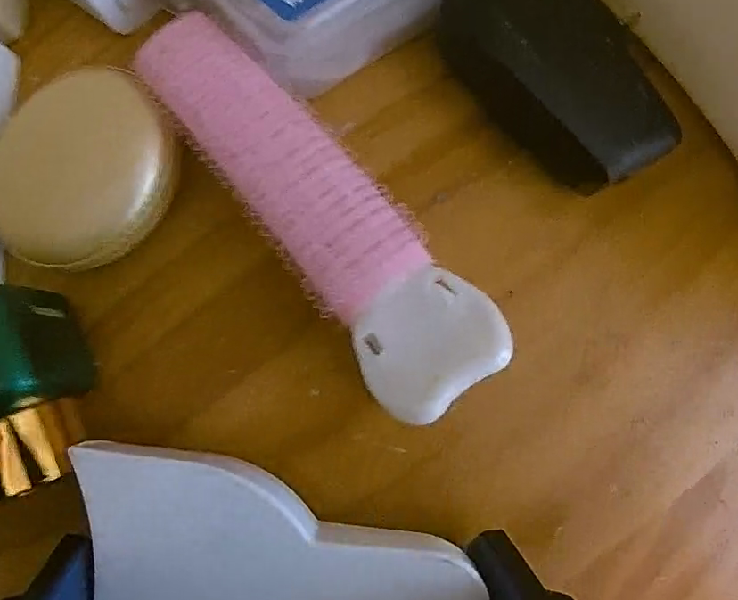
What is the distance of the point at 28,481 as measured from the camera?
3.69 inches

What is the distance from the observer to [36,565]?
0.116m

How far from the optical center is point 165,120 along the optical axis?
0.381 feet

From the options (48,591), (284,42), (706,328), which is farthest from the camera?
(706,328)

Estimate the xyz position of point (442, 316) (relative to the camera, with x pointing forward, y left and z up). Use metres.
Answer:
(0.097, -0.013, -0.003)

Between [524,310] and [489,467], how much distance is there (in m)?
0.037

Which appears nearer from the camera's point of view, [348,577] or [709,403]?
[348,577]

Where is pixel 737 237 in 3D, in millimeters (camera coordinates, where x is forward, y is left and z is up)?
(127, -102, 21)

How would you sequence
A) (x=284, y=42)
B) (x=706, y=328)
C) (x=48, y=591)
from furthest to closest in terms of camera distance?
(x=706, y=328), (x=284, y=42), (x=48, y=591)

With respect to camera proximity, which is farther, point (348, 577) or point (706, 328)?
point (706, 328)

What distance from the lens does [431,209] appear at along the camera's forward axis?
12.7cm

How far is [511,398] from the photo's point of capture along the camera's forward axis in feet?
0.399

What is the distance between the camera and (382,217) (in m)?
0.102

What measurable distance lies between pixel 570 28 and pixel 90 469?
0.139 metres

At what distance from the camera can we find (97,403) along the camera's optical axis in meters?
0.121

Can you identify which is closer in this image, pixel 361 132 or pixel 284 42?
pixel 284 42

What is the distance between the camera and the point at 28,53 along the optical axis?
5.29 inches

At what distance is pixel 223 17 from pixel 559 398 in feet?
0.373

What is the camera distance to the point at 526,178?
0.128 meters

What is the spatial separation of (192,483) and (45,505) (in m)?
0.060

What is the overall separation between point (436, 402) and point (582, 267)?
56 mm

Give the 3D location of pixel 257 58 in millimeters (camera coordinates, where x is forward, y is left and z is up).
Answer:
(109, 22, 53)

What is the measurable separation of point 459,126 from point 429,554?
0.318 ft
